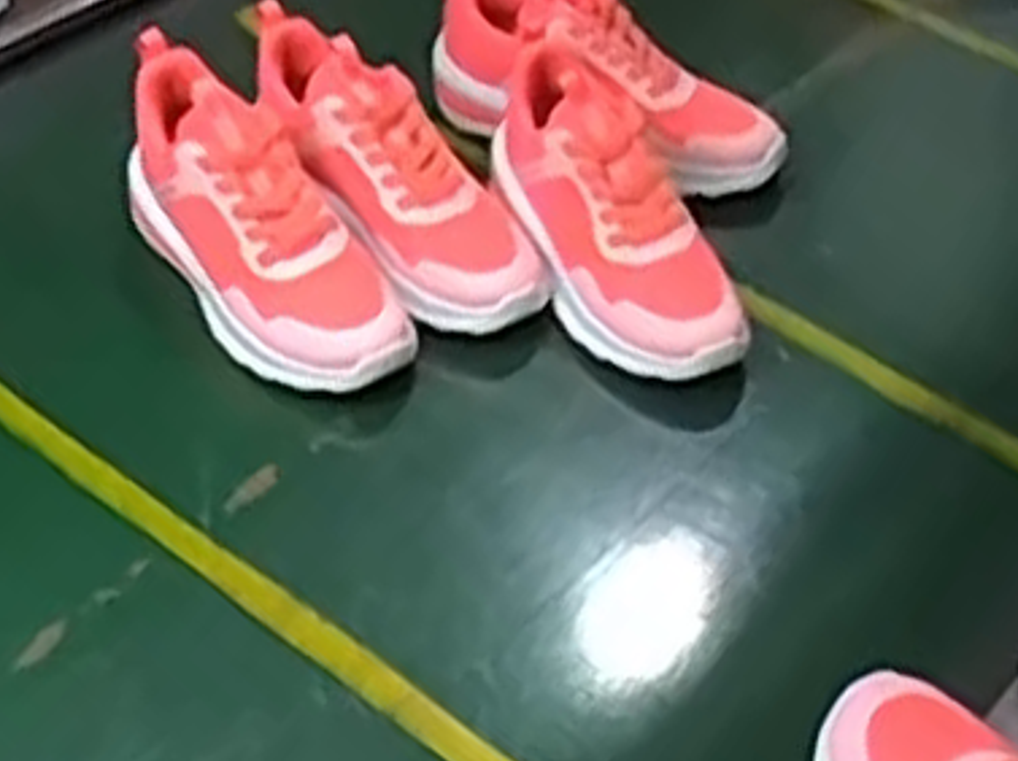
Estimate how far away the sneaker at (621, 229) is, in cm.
99.1
